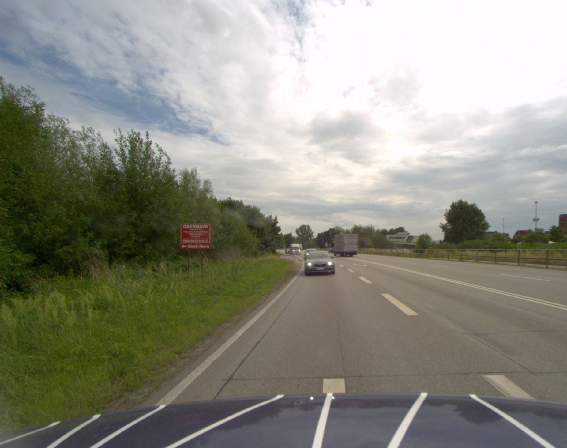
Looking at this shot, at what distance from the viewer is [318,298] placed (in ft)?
30.1

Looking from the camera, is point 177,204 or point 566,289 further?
point 177,204

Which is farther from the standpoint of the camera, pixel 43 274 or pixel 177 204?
pixel 177 204

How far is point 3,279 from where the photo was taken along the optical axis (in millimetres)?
9527

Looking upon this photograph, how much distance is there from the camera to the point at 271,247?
60556 mm

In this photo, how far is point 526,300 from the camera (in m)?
6.78

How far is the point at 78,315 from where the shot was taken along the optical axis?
18.5 feet

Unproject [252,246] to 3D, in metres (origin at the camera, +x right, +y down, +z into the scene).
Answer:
(-3.63, 3.00, 36.31)

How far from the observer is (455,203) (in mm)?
63078

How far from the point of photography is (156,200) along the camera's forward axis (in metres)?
16.7

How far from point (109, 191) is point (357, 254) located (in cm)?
3757

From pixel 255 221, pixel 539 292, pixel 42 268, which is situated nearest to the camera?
pixel 539 292

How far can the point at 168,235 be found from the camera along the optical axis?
50.7 ft

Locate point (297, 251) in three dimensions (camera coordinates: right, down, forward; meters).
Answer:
(3.70, 6.70, 66.77)

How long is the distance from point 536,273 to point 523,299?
8.31 meters

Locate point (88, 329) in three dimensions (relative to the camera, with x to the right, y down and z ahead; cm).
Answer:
(-359, 203, 578)

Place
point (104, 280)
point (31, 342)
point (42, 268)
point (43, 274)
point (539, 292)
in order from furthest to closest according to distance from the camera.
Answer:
point (42, 268) > point (43, 274) > point (104, 280) > point (539, 292) > point (31, 342)

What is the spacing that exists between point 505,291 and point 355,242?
122ft

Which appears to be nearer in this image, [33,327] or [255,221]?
[33,327]

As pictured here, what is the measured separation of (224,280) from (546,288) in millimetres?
12823

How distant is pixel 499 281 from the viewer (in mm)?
10531

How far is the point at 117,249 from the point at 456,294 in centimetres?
1471

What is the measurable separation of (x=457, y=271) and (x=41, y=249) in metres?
20.0
